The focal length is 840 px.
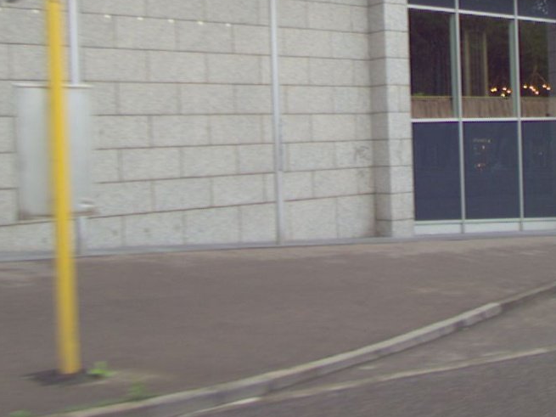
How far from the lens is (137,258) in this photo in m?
10.1

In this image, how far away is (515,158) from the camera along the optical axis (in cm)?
1786

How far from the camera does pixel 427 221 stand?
53.1 ft

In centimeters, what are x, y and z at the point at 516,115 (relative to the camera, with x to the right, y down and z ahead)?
(507, -190, 1778)

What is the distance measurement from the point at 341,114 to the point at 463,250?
3.48 metres

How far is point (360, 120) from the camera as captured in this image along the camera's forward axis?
15028 millimetres

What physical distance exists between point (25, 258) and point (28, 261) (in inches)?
7.0

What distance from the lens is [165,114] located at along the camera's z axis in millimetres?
12642

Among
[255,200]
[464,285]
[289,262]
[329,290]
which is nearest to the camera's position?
[329,290]

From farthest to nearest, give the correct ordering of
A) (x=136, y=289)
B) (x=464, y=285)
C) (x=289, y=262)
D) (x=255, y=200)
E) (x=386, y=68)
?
(x=386, y=68) → (x=255, y=200) → (x=289, y=262) → (x=464, y=285) → (x=136, y=289)

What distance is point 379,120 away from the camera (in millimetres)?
15054

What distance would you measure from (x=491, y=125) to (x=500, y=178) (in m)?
1.09

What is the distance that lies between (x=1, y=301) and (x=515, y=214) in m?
12.8

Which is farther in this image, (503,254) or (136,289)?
(503,254)

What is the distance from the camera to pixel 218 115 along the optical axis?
13.2 meters

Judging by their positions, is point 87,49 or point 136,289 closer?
point 136,289

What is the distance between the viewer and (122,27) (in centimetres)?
1215

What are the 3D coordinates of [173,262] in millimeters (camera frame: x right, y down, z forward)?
(-1225, 608, 10020)

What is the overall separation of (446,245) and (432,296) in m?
4.37

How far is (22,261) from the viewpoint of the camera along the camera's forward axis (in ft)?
31.6

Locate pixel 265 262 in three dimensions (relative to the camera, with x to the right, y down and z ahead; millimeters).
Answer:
(-152, 631, 10404)

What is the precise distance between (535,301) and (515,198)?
870 cm
